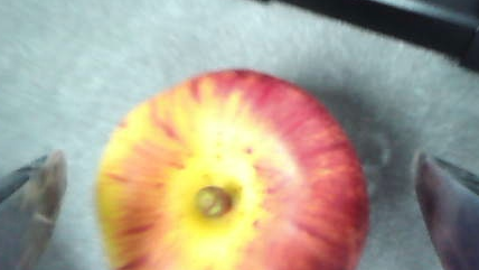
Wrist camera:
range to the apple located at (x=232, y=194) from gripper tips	21 millimeters
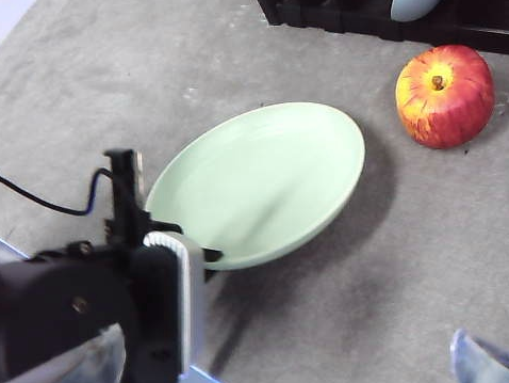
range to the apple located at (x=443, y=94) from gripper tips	273 millimeters
